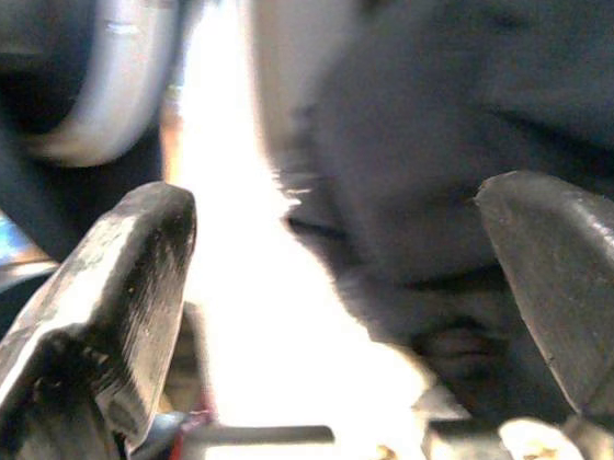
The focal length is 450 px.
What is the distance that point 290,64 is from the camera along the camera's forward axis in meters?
0.245

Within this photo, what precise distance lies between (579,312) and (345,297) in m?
0.115

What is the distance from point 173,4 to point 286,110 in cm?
8.1

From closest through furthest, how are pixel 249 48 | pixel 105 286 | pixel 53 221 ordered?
pixel 105 286 < pixel 249 48 < pixel 53 221

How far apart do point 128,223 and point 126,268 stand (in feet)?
0.034

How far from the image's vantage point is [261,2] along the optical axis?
0.741 ft

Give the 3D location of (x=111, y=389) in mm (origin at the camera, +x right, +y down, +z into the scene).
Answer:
(-27, 22, 61)

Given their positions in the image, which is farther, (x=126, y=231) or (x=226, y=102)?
(x=226, y=102)

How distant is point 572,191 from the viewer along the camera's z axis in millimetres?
80

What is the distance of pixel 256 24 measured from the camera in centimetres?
22.9

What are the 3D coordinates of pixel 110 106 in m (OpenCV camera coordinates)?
(-0.124, -0.078, 0.274)

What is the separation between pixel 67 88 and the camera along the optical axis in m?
0.274

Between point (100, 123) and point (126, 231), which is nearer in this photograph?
point (126, 231)

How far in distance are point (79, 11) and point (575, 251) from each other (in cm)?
27.2

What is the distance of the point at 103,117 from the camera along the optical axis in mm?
281

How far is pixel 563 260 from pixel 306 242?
0.148 m

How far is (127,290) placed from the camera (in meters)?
0.061

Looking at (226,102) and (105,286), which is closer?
(105,286)

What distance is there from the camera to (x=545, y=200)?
0.267 ft

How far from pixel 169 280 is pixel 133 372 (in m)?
0.018

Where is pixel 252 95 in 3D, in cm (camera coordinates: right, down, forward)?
(-3.0, -7.4, 24.0)

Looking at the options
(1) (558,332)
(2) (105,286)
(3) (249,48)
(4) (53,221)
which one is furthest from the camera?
(4) (53,221)

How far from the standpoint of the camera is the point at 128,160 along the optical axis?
317mm
